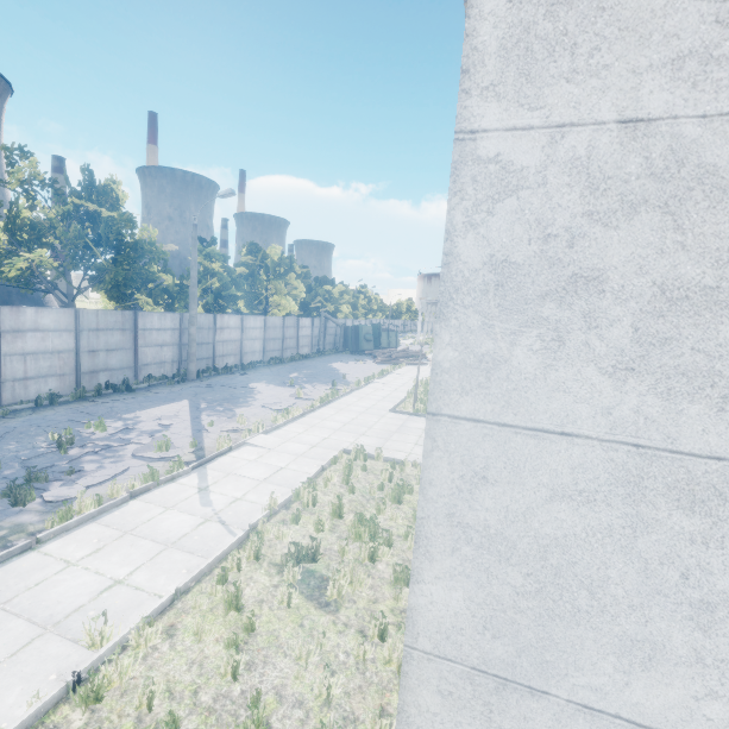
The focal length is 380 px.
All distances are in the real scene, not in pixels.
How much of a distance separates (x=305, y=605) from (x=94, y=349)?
1678 cm

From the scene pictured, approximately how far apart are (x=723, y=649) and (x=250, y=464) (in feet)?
33.9

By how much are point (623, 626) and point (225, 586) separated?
593 centimetres

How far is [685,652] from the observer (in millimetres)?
1716

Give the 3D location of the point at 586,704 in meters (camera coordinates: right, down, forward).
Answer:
(1.09, 1.66, 1.87)

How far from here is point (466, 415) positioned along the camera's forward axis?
1.91 m

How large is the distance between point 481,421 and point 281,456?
1046cm

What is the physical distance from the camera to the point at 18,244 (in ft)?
59.3

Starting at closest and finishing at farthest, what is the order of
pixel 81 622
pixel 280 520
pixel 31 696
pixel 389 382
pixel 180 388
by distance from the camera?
pixel 31 696
pixel 81 622
pixel 280 520
pixel 180 388
pixel 389 382

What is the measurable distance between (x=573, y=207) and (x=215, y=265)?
28.6 metres

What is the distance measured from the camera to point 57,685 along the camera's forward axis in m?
4.21

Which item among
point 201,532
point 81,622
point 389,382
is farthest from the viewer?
point 389,382

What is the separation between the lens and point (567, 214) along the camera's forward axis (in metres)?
1.69

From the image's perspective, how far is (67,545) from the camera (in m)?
6.75

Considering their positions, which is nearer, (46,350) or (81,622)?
(81,622)

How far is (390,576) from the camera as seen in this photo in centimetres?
630

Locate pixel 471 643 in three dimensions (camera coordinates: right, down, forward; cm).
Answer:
(57, 148, 202)

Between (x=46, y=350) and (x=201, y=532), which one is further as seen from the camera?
(x=46, y=350)

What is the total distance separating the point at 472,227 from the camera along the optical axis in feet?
5.96

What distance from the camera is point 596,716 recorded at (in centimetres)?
186

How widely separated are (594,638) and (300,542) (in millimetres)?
6349

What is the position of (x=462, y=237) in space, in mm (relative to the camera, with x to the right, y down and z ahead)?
(472, -616, 1836)

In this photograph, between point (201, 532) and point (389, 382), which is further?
point (389, 382)
